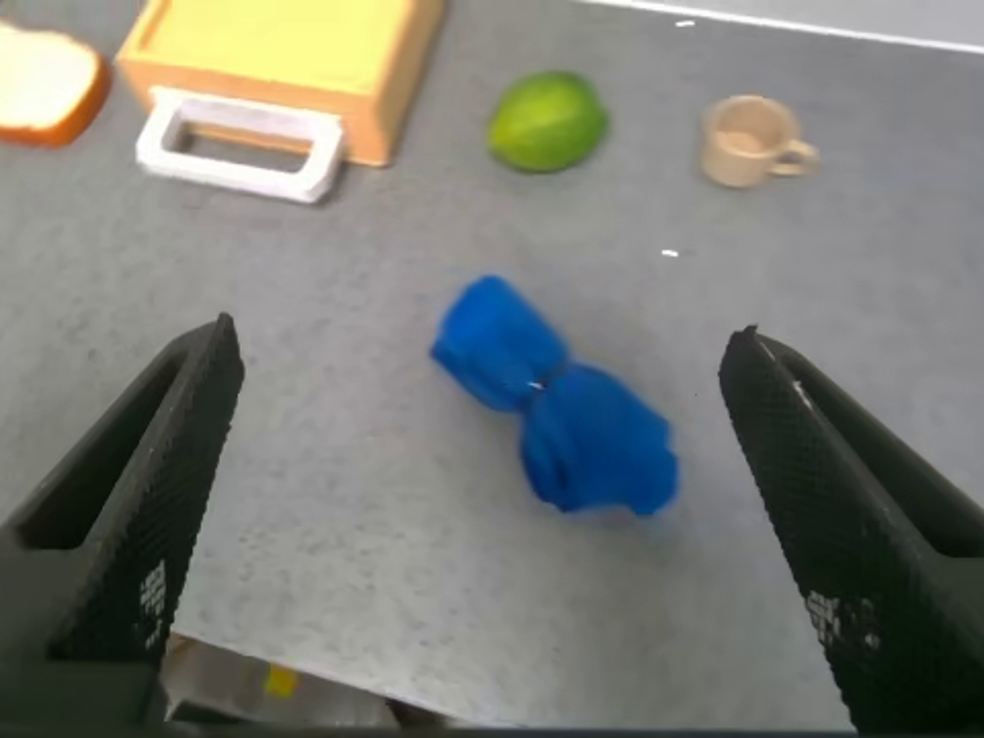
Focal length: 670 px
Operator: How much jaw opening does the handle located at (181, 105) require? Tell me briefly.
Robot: Maybe 2.6 inches.
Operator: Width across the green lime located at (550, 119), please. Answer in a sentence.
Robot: I'd estimate 2.9 inches.
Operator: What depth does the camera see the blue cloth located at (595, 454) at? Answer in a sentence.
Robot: Its depth is about 15.0 inches.
